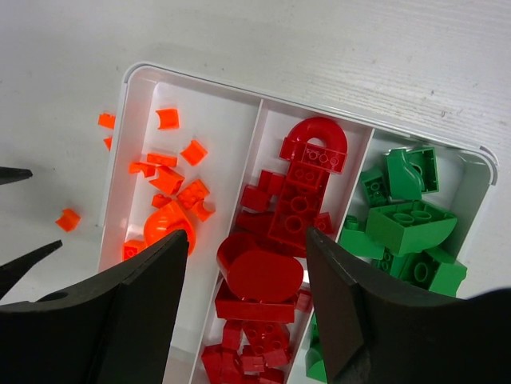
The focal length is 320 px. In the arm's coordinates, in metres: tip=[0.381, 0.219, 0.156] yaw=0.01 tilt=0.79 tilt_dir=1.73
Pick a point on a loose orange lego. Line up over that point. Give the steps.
Loose orange lego: pixel (68, 218)
Spot straight below the gripper: (271, 204)
Gap right in the picture ~ -0.200 m
Gap up in the picture ~ -0.016 m
Picture right, in the arm's axes = (cos(yaw), sin(yaw)) = (cos(0.01), sin(0.01)) = (1.000, 0.010)
Picture up, in the arm's axes = (-sin(yaw), cos(yaw)) = (-0.010, 1.000)
Move = gap right * picture right + gap up * picture up = -0.200 * (1.000, 0.010) + (-0.016) * (-0.010, 1.000) = (-0.200, -0.018) m
Goal = tip + move = (0.381, 0.219) + (-0.200, -0.018) = (0.181, 0.201) m
Length of the move = sqrt((-0.200)**2 + (-0.018)**2) = 0.201 m
Lined up before moving (within 0.02 m)? 0.201 >= 0.02, so no
